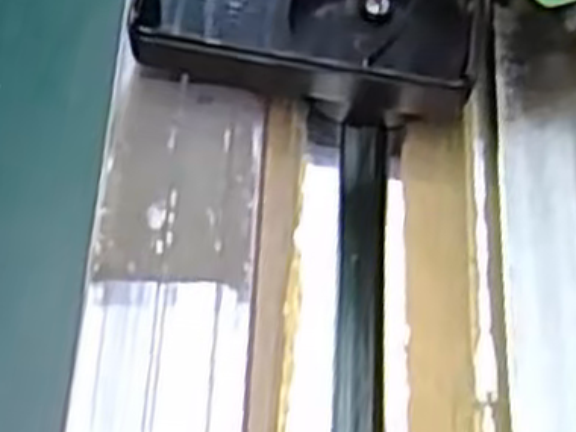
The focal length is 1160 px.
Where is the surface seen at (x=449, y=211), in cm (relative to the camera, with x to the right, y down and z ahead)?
(3.3, -0.1, 23.6)

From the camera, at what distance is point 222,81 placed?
239 mm

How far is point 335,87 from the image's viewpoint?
0.237 meters

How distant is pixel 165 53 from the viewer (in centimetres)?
23.3

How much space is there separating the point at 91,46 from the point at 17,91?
0.024 meters

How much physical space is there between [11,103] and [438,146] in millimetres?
127

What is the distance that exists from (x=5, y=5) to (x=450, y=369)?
0.578ft

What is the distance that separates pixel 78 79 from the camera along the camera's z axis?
0.318m

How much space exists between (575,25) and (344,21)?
51 mm

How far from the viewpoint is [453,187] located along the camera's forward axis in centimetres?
24.0

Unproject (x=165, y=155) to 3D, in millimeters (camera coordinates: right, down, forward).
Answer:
(-25, -13, 240)

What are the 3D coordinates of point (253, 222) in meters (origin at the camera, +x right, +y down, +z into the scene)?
(-0.007, 0.001, 0.236)

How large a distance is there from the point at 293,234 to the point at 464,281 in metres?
0.035

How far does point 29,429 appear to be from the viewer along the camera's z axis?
0.281m

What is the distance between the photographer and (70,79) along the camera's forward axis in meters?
0.318

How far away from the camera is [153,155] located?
24.0 cm

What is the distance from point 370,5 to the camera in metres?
0.256
